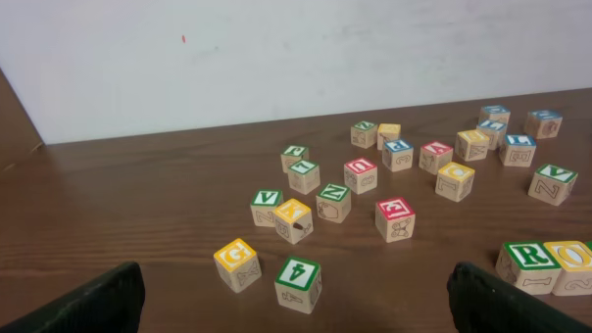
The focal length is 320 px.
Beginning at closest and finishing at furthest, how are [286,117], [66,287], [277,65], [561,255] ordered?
[561,255] → [66,287] → [277,65] → [286,117]

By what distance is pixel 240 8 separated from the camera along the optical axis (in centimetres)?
52.6

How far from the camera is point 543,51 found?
0.555m

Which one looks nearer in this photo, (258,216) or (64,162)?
(258,216)

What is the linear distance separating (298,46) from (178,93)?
24.2cm

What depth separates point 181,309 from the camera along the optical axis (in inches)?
11.05

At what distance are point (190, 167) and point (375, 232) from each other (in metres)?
0.307

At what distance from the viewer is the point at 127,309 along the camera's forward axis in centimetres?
8.7

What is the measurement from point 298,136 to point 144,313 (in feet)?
1.168

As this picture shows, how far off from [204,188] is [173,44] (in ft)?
0.930

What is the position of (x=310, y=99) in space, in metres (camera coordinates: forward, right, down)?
(0.604, 0.027, -0.127)

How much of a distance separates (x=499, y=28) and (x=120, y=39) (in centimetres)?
65.4

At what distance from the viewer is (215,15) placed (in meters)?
0.532

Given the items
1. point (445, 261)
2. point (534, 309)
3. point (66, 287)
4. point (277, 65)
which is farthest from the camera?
point (277, 65)

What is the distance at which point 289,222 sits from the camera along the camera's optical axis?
12.50 inches

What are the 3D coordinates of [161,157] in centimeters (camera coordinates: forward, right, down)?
(54.6, -23.2, -1.6)

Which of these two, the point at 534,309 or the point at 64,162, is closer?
the point at 534,309

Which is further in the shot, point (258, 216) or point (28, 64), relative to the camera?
point (28, 64)

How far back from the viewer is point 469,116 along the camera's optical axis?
0.543 metres

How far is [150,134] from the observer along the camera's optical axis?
641mm

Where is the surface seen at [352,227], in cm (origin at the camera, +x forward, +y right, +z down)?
(34.5, 6.1, 6.6)

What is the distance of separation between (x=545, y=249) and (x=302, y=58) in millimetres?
446

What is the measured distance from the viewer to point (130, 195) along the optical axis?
452 millimetres
